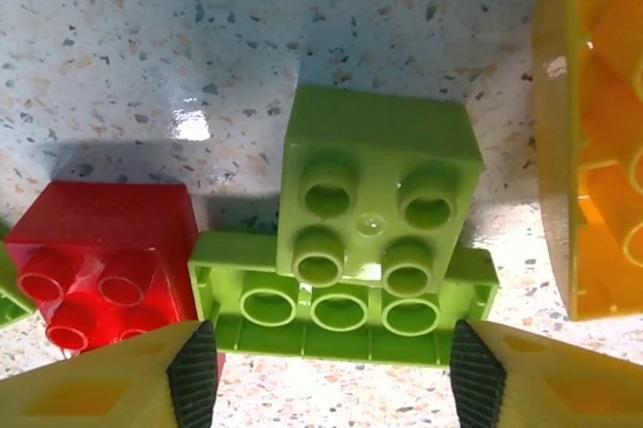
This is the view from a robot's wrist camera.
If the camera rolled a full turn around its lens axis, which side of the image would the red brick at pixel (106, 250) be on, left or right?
left

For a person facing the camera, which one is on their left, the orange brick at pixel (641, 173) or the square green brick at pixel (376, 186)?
the orange brick

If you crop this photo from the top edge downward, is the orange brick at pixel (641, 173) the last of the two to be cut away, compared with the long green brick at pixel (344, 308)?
no

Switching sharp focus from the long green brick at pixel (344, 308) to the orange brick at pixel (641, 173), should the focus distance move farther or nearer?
nearer

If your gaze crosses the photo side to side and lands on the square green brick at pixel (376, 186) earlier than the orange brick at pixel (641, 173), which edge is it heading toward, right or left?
right

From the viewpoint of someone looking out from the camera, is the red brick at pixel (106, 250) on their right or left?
left

